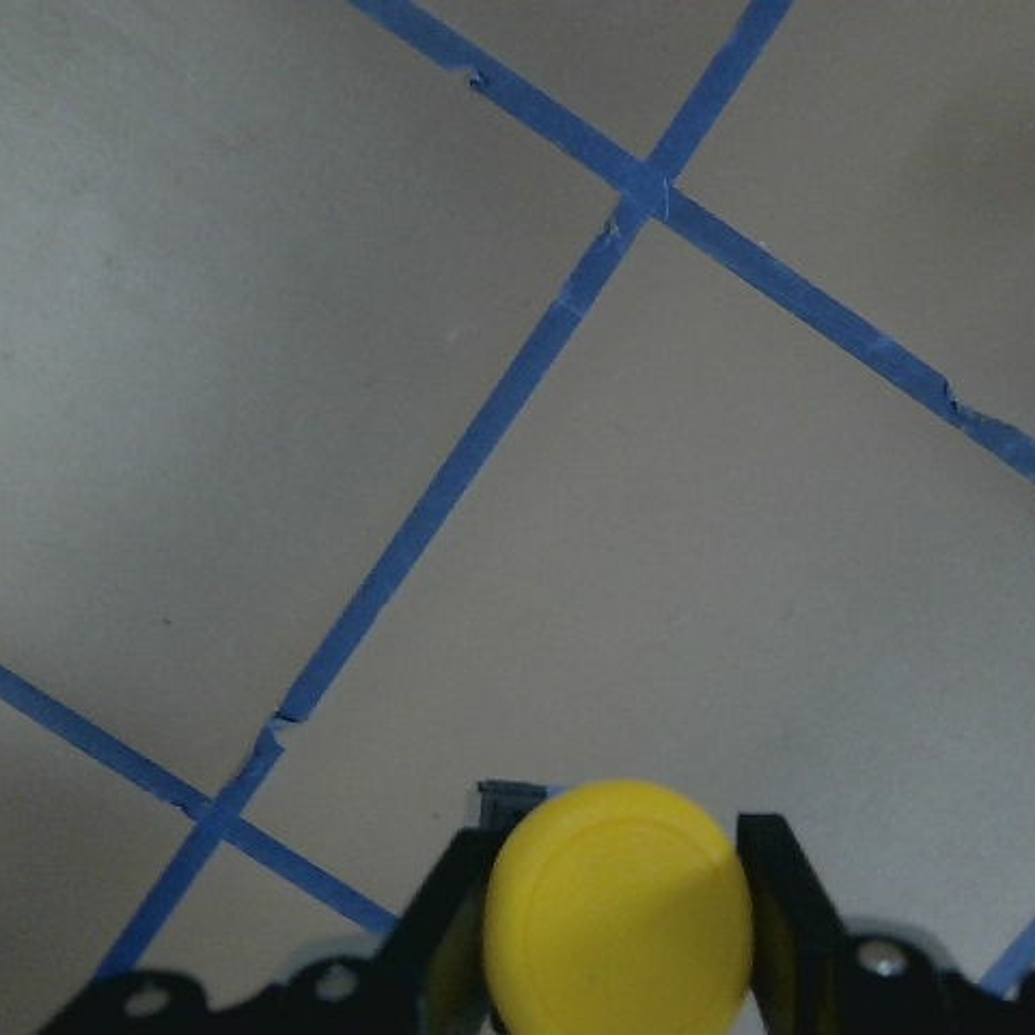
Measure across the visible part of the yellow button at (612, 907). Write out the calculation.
Real size ≈ 3.7 cm
Edge pixels: (486, 907), (749, 907)
Size in the image = 749 - 486 = 263 px
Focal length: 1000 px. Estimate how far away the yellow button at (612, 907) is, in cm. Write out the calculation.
Distance from the camera = focal length × real size / size in the image = 1000 × 3.7 / 263 = 14.1 cm
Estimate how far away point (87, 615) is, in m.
0.317
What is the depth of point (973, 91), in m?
0.278
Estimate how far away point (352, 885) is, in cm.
33.0
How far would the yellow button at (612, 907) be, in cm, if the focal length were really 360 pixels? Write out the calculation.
Distance from the camera = focal length × real size / size in the image = 360 × 3.7 / 263 = 5.1 cm
